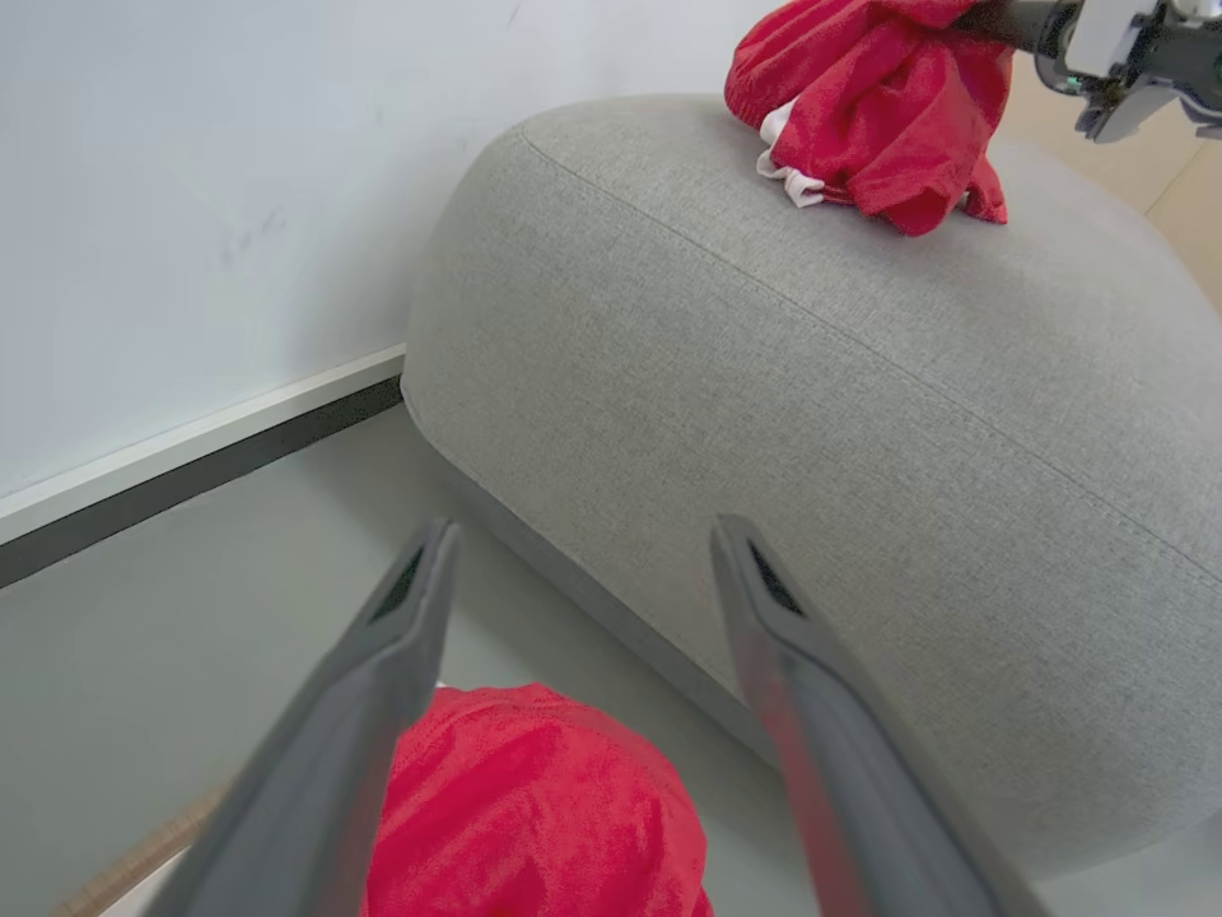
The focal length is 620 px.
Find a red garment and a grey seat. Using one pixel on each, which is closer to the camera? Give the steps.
Red garment: at (895, 84), depth: about 32.3 cm
Grey seat: at (957, 399), depth: about 29.1 cm
Compare the depths: 29.1 < 32.3
Closer to the camera: grey seat
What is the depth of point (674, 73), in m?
0.70
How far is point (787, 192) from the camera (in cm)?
34.4
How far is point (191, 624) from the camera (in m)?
0.44
